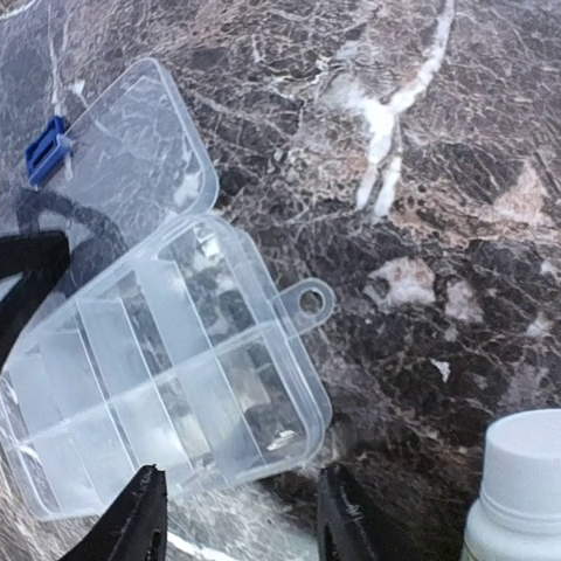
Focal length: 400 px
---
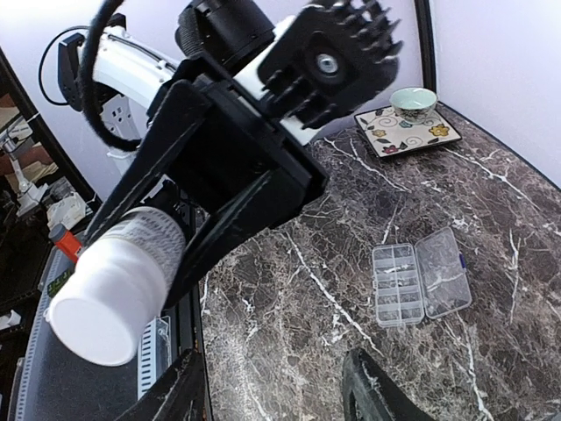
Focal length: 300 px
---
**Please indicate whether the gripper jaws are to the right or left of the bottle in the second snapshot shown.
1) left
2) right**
2

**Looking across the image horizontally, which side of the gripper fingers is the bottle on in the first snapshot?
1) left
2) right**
2

